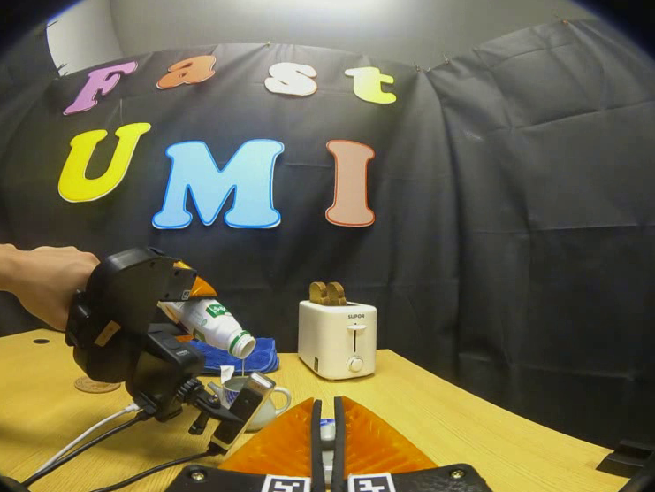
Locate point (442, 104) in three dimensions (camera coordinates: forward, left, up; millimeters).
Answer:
(864, -422, 606)

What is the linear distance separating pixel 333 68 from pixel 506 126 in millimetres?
705

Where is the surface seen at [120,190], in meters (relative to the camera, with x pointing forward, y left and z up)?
(0.652, 0.600, 0.207)

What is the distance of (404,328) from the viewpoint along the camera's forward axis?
2.453 feet

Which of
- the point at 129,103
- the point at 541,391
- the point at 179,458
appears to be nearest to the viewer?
the point at 179,458

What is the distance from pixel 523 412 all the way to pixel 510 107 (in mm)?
900

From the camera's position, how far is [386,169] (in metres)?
0.857

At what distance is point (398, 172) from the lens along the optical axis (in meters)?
0.855

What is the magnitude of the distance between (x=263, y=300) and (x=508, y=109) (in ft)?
3.085

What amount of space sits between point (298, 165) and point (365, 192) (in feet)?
0.713

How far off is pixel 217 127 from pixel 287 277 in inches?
22.50

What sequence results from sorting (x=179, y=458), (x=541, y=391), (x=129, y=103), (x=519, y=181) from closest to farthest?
(x=179, y=458) < (x=541, y=391) < (x=519, y=181) < (x=129, y=103)

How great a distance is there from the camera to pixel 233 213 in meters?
0.719

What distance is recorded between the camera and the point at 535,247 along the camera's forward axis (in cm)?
50.7

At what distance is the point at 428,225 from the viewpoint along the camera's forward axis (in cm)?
79.2

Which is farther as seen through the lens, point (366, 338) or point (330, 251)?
point (330, 251)

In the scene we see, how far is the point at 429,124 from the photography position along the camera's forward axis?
0.876 meters

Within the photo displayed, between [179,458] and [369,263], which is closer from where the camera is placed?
[179,458]

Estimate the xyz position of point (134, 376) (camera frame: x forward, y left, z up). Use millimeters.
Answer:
(153, 145, -106)

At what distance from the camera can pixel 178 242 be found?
2.210 feet

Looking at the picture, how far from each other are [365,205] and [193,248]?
0.502m

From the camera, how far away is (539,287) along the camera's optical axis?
478mm

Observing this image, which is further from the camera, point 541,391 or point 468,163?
point 468,163
